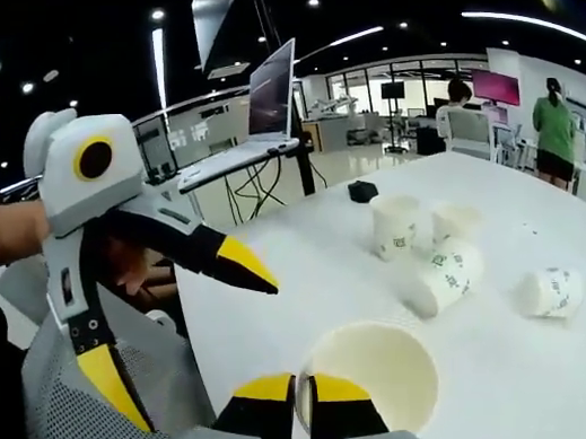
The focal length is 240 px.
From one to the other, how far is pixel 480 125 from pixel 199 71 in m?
4.984

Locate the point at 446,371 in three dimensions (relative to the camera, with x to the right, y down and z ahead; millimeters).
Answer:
(146, 136, 154)

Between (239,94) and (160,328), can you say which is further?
(239,94)

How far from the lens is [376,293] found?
271 mm

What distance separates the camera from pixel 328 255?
1.200 feet

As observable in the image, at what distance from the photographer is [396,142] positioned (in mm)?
4338

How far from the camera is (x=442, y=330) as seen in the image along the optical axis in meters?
0.198

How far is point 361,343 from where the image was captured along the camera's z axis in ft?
0.385

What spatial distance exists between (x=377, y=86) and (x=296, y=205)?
18.451 feet

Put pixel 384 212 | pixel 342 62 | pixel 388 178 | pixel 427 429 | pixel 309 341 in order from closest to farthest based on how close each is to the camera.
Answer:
pixel 427 429 < pixel 309 341 < pixel 384 212 < pixel 388 178 < pixel 342 62

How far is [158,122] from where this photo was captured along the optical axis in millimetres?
4882

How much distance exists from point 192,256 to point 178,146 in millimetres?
6023

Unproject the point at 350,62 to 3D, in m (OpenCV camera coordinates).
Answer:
(1.312, -3.895, 4.748)

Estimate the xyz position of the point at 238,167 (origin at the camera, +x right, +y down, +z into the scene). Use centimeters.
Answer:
(-10.8, -10.6, 46.3)

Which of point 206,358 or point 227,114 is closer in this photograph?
point 206,358

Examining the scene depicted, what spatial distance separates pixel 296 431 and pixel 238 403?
0.135m

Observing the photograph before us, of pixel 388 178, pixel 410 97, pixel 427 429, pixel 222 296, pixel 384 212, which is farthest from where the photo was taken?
pixel 410 97

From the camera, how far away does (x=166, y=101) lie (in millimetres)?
4687

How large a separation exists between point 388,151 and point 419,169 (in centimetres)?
402.8

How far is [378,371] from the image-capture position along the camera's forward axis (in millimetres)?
105

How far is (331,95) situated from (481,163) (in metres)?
5.901

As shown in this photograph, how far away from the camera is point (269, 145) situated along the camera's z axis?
1.736 feet

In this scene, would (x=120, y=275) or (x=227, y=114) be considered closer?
(x=120, y=275)
